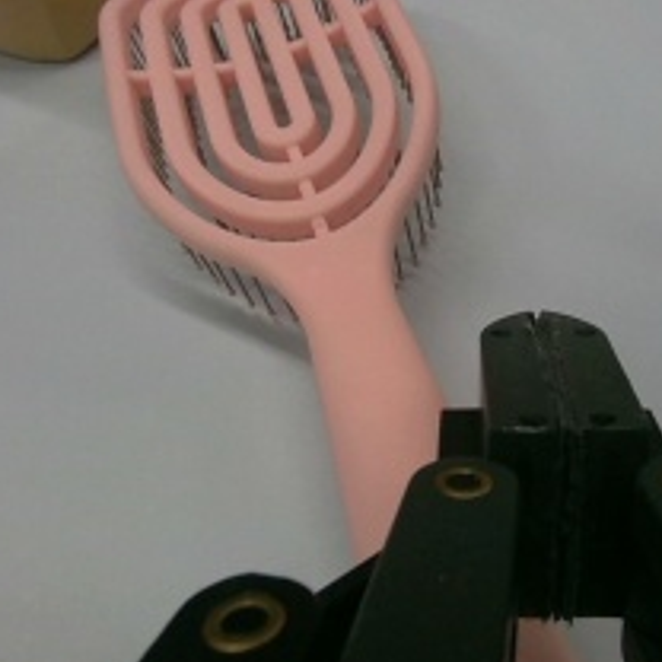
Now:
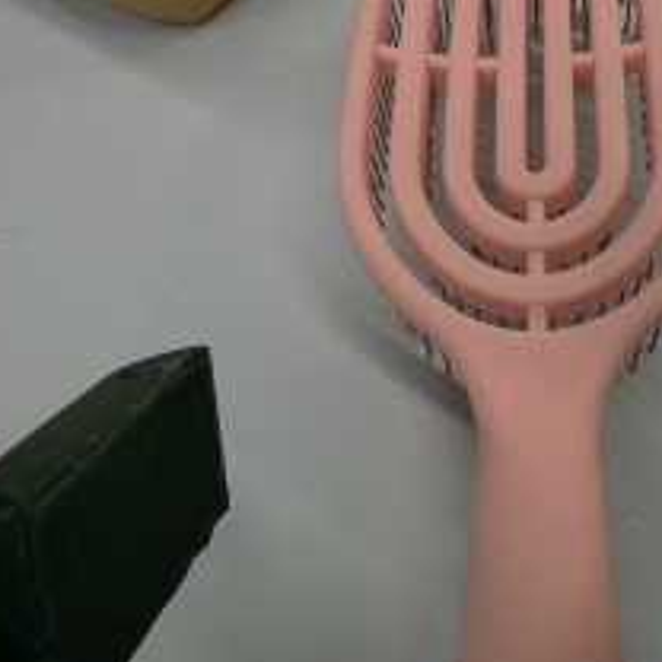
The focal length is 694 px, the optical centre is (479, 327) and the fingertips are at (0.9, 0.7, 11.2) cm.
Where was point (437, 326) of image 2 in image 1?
[239, 254]
